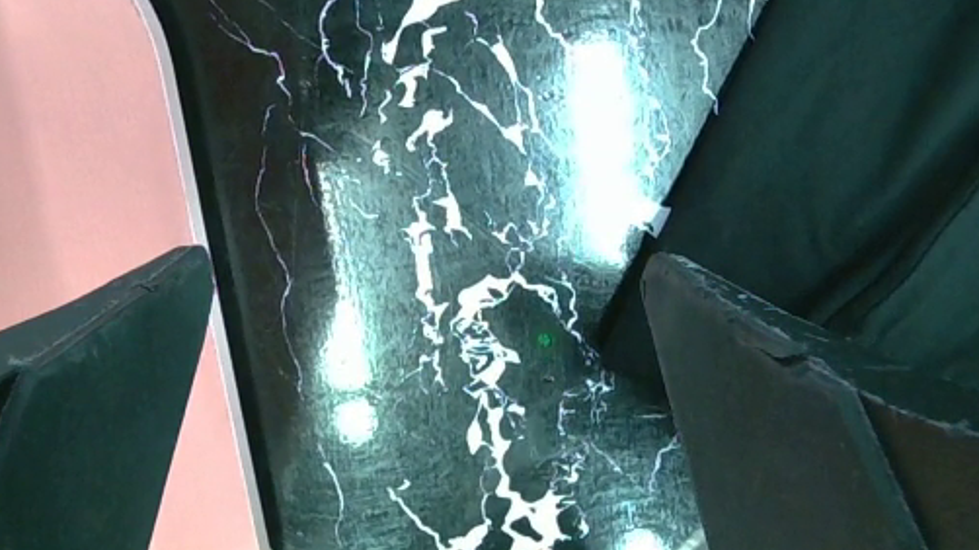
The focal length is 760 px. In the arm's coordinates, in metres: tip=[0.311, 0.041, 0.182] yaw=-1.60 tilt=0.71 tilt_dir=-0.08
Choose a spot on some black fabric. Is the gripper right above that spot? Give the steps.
Black fabric: at (870, 184)
Going straight down, the gripper lands at: (412, 158)
Gap right in the image ≈ 0.198 m
Gap up in the image ≈ -0.009 m
Image right, in the arm's axes = (cos(yaw), sin(yaw)) = (cos(-1.60), sin(-1.60)) = (-0.029, -1.000)
Image up, in the arm's axes = (-sin(yaw), cos(yaw)) = (1.000, -0.029)
Move = gap right × image right + gap up × image up = 0.198 × (-0.029, -1.000) + (-0.009) × (1.000, -0.029) = (-0.015, -0.198) m
Goal = tip + move = (0.311, 0.041) + (-0.015, -0.198) = (0.296, -0.157) m
Length of the move = √((-0.015)² + (-0.198)²) = 0.199 m
Lined up (within 0.02 m)? 0.199 ≥ 0.02, so no
